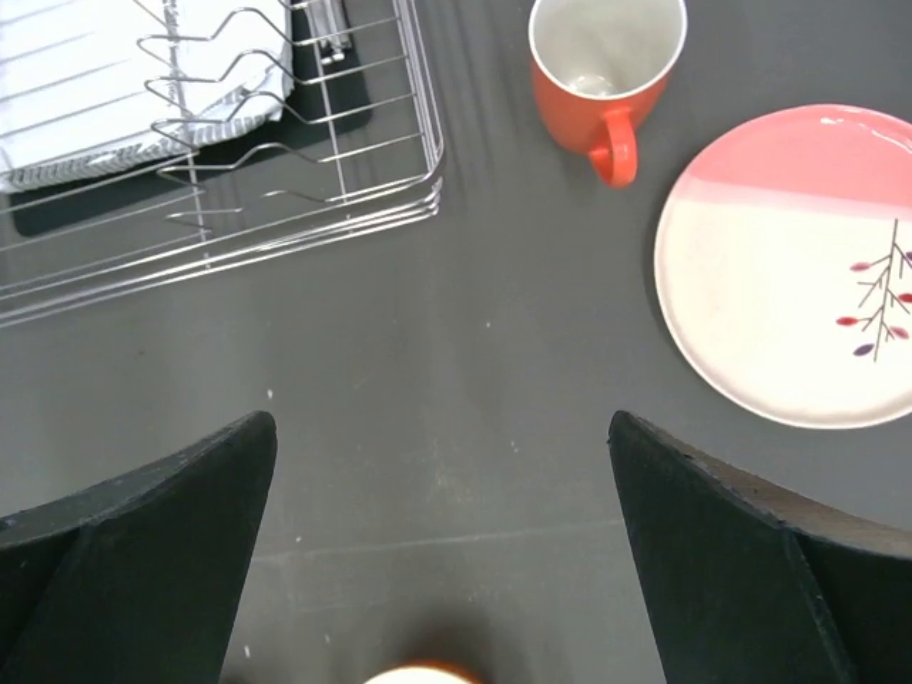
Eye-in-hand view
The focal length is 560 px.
Does the left half of the photo contain more or less of the pale pink plate seen at x=798, y=262 than the right half? less
If arms enter from the left and right edges of the photo and the nearer arm always does the grasp, should the right arm take the orange mug seen at x=602, y=64? yes
Would panning the wrist camera slightly left bring the orange mug seen at x=602, y=64 nearer the image centre? no
Is the pale pink plate seen at x=798, y=262 more or less of a hazard to an arm working on the right side of the view than to one on the left? more
